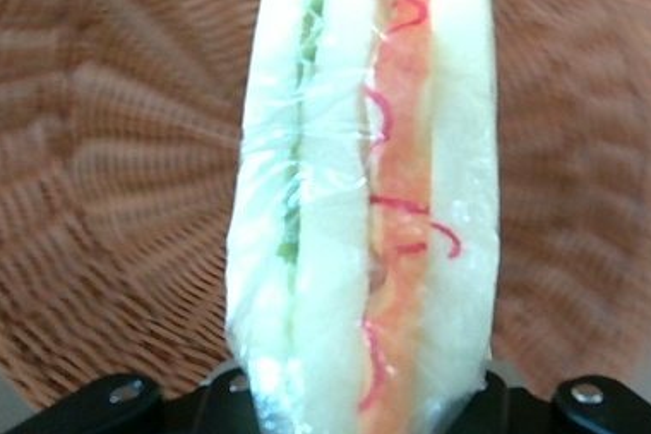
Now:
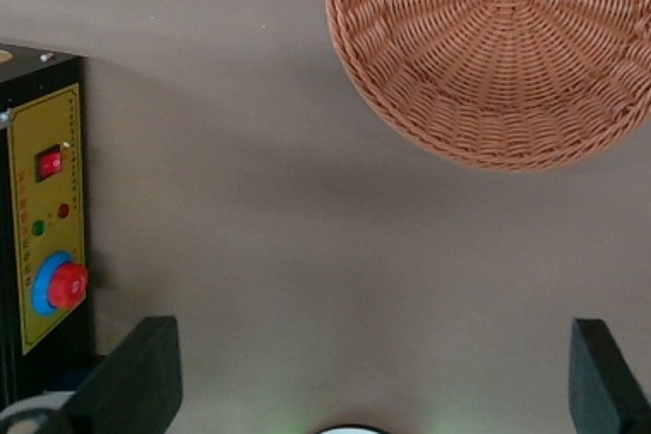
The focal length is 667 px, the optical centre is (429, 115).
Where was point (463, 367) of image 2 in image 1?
out of view
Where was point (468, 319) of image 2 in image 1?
out of view
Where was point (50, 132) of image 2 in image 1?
out of view
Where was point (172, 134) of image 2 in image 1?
out of view
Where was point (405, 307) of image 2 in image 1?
out of view
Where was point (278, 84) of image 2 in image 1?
out of view
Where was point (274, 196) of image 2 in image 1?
out of view
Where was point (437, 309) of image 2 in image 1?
out of view
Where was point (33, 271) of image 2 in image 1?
out of view
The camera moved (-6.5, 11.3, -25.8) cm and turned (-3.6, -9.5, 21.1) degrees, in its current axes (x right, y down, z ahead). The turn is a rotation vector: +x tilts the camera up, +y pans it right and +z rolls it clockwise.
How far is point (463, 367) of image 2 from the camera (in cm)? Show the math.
Same point in image 1: out of view, so can't triangulate
Depth ≈ 67.2 cm
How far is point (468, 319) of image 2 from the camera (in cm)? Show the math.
Same point in image 1: out of view, so can't triangulate
Depth ≈ 65.6 cm
